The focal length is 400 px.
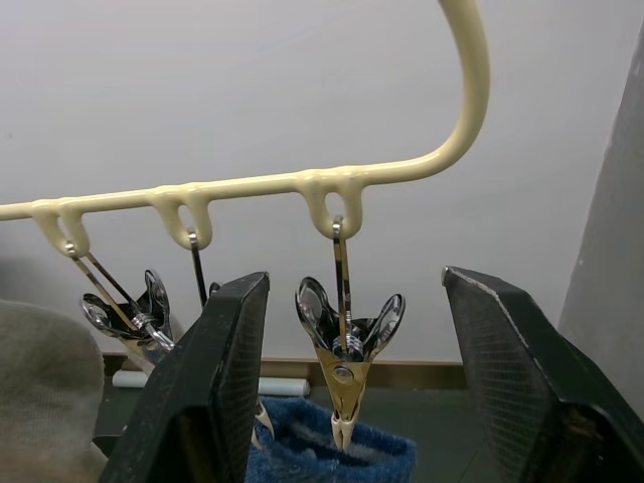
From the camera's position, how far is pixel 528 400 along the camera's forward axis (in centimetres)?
6.6

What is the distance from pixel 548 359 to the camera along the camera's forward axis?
0.07 meters

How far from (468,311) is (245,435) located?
0.06 m

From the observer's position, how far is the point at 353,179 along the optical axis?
0.441ft

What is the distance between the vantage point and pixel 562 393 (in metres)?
0.06

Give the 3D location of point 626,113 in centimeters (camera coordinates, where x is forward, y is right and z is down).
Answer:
(63.9, 50.2, -20.6)

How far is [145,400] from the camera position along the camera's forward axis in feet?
0.20

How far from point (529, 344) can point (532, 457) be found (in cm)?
1.9

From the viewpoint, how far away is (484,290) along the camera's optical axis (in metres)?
0.08

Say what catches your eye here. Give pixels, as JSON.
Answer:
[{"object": "metal end clip", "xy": [343, 371]}]

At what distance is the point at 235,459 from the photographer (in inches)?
2.78

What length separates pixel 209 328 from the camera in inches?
2.89

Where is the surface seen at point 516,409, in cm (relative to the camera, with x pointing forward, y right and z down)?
(6.9, 3.4, 3.0)
